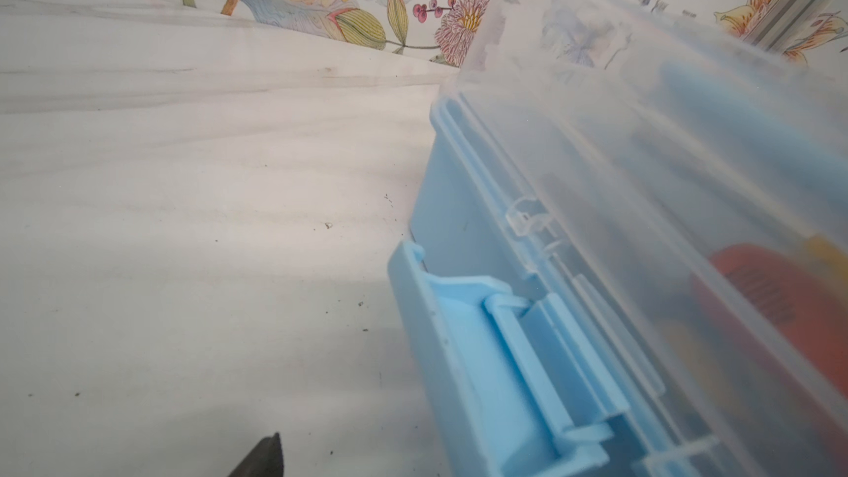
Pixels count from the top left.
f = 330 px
To sit at the horizontal centre of the frame, the tool kit box at x=590, y=342 should move left.
Best lateral move for the gripper to clear the blue latch at x=551, y=408: left.
